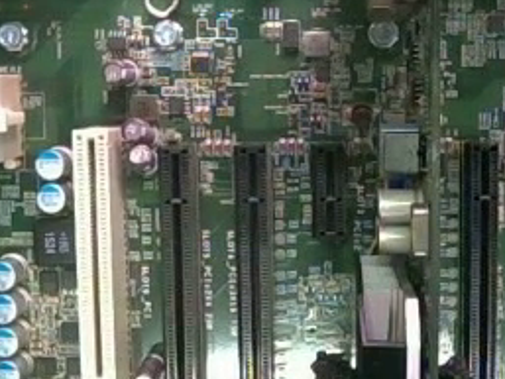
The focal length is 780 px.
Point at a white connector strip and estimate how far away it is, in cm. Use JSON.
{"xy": [97, 146], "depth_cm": 19.9}
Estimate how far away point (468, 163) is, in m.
0.21
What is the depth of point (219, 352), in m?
0.21
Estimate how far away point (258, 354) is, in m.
0.22
